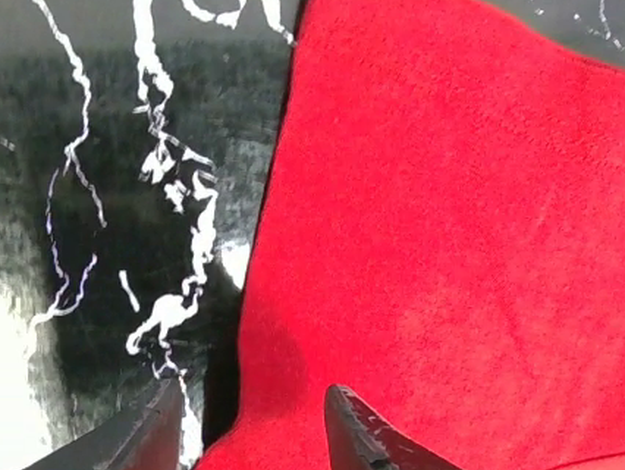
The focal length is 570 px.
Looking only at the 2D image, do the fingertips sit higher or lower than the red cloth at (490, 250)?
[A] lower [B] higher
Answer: A
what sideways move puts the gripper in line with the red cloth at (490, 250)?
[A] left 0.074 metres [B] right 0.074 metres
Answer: B
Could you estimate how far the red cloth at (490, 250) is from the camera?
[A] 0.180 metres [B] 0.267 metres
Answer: A
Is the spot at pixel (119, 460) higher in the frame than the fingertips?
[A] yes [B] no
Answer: B
